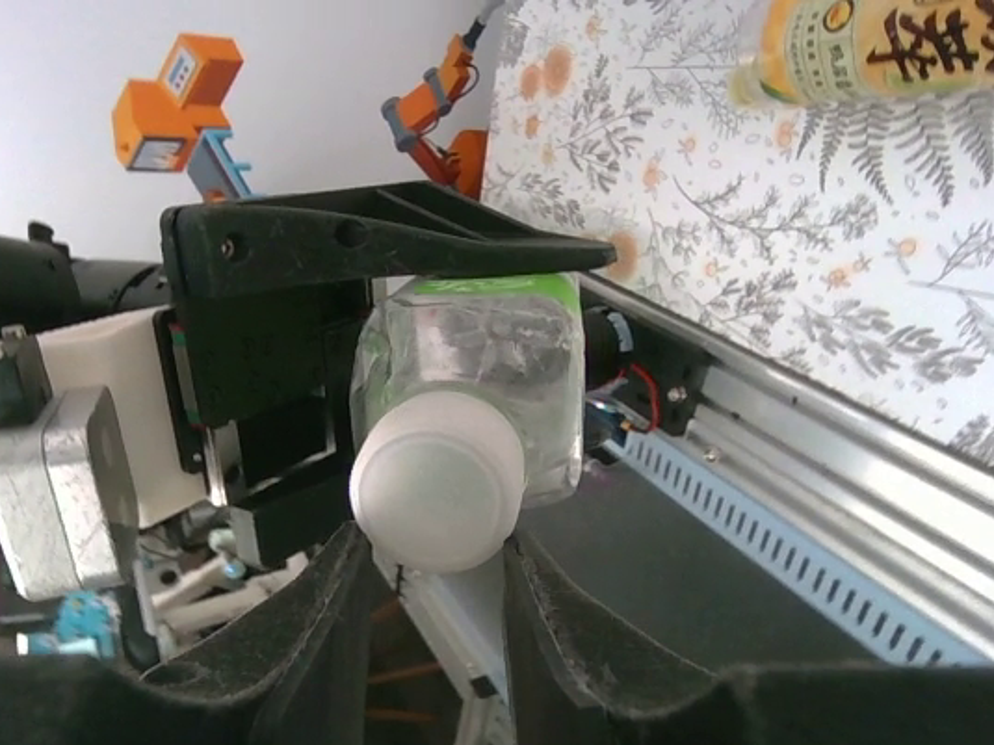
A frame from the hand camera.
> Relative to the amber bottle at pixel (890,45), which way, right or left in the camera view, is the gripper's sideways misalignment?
left
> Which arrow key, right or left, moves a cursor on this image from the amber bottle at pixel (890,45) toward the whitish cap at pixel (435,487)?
left
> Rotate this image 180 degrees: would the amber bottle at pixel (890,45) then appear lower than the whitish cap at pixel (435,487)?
yes
